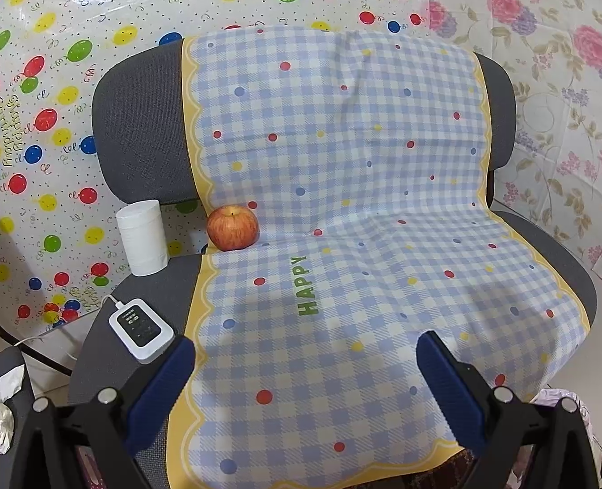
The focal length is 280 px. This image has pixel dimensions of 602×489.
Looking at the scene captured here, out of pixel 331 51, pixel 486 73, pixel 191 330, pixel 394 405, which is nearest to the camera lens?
pixel 394 405

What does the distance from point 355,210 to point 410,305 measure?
23.6 centimetres

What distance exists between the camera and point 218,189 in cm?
42.4

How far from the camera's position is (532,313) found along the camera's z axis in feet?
0.887

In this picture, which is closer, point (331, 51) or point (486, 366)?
point (486, 366)

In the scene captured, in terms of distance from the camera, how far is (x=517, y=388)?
0.710 feet

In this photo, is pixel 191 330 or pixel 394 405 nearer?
pixel 394 405

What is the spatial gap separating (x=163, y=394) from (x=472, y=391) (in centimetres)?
9.9

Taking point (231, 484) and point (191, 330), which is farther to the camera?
point (191, 330)

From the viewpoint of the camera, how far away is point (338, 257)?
15.12 inches

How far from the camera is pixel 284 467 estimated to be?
0.571 feet

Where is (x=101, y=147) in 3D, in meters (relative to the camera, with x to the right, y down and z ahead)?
(-0.331, -0.168, 0.350)

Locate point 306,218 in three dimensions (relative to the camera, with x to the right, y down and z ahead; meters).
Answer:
(0.009, -0.045, 0.473)

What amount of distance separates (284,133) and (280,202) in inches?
4.58

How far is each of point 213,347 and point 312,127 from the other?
330 mm

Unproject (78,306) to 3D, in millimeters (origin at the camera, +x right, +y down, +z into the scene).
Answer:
(-589, 151, 539)

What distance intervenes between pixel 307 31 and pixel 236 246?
366 mm

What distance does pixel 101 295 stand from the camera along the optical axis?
0.562 meters

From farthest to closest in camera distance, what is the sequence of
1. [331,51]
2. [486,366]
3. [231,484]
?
[331,51]
[486,366]
[231,484]

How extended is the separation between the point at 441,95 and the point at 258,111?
0.341 metres

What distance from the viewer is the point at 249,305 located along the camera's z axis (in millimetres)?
332

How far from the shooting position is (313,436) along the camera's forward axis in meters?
0.195

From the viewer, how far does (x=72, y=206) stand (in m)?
0.431
